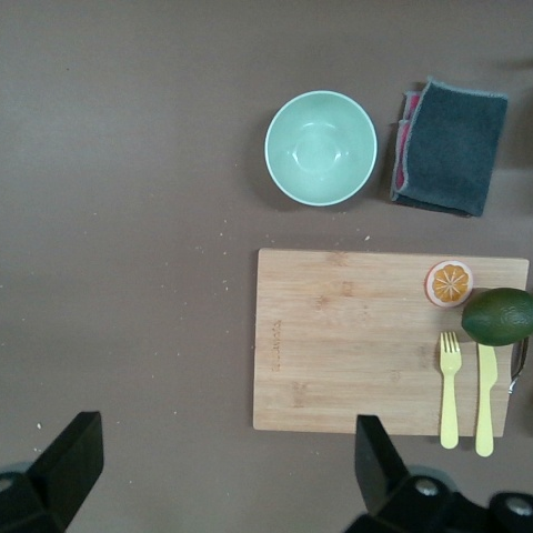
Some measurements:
### 30 in forward along the gripper axis — would that still leave it short of the orange slice at (450, 280)? True or false?
false

### 6 in forward along the gripper axis — would that still leave it short of the cutting board at (349, 324)? True or false?
true

### 8 in forward along the gripper axis — would that still leave it short of the avocado at (501, 315)? True or false?
true

### The orange slice at (450, 280) — how much sideways and how much up or down to line up?
Lining up the fingers on the orange slice at (450, 280) means moving them 9.5 in right and 0.2 in up.

### Left or right of the gripper: the avocado at (501, 315)?
The avocado at (501, 315) is positioned to the gripper's right.

### Would you need to slide right to line up with the cutting board at (349, 324)? True or false?
true

